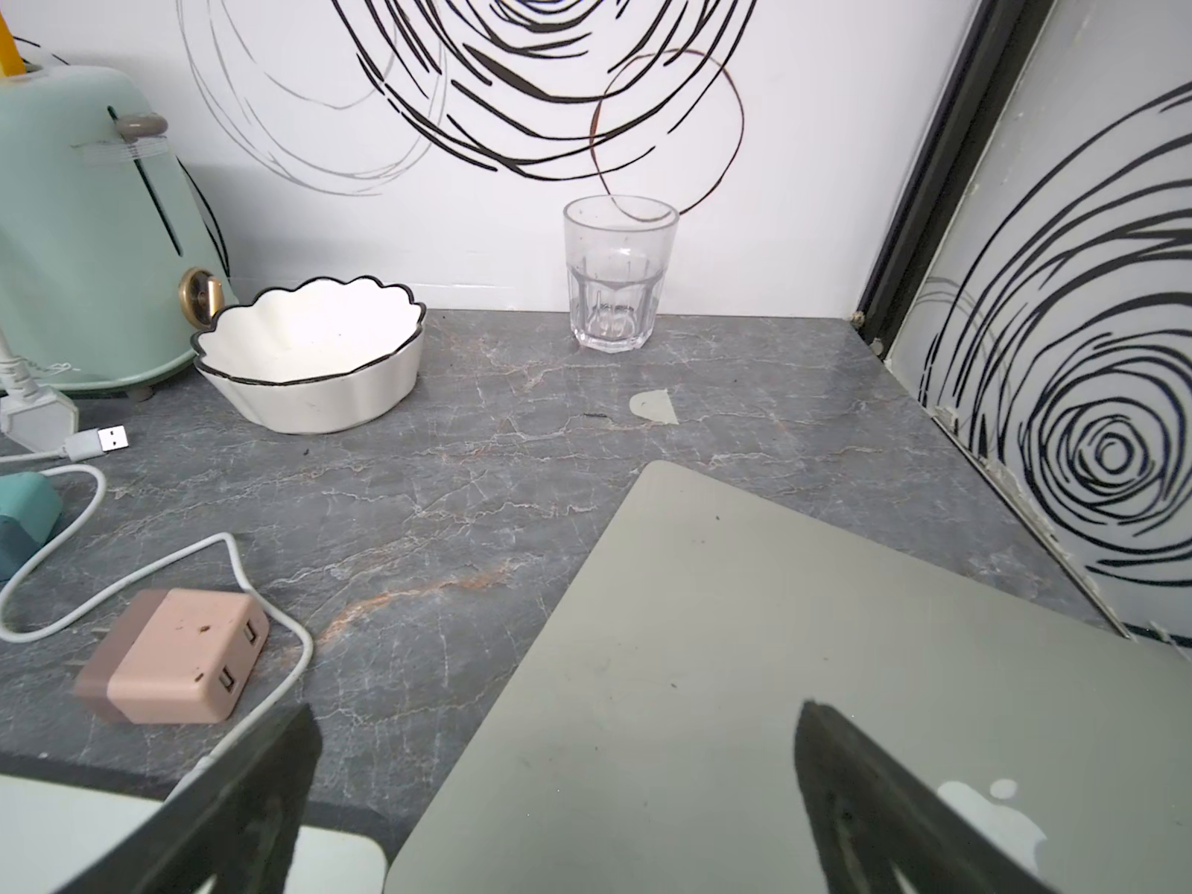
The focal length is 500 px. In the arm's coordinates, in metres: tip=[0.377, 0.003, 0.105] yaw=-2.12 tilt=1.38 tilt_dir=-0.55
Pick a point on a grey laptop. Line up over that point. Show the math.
Grey laptop: pixel (787, 620)
Going straight down, the gripper lands at: (564, 877)
Offset right in the image ~ 0.093 m
Offset up in the image ~ 0.080 m
Image right, in the arm's axes = (cos(yaw), sin(yaw)) = (cos(-2.12), sin(-2.12)) = (-0.522, -0.853)
Image up, in the arm's axes = (-sin(yaw), cos(yaw)) = (0.853, -0.522)
Move = offset right * image right + offset up * image up = 0.093 * (-0.522, -0.853) + 0.080 * (0.853, -0.522) = (0.020, -0.121) m
Goal = tip + move = (0.377, 0.003) + (0.020, -0.121) = (0.397, -0.118) m
Length of the move = sqrt(0.020**2 + (-0.121)**2) = 0.123 m
Lined up before the move (within 0.02 m)? 0.123 >= 0.02, so no
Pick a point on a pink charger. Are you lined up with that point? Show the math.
Pink charger: pixel (172, 666)
Going straight down, the gripper lands at: (564, 877)
Offset right in the image ~ -0.141 m
Offset up in the image ~ 0.052 m
Image right, in the arm's axes = (cos(yaw), sin(yaw)) = (cos(-2.12), sin(-2.12)) = (-0.522, -0.853)
Image up, in the arm's axes = (-sin(yaw), cos(yaw)) = (0.853, -0.522)
Move = offset right * image right + offset up * image up = -0.141 * (-0.522, -0.853) + 0.052 * (0.853, -0.522) = (0.118, 0.093) m
Goal = tip + move = (0.377, 0.003) + (0.118, 0.093) = (0.495, 0.096) m
Length of the move = sqrt(0.118**2 + 0.093**2) = 0.150 m
Lined up (within 0.02 m)? 0.150 >= 0.02, so no
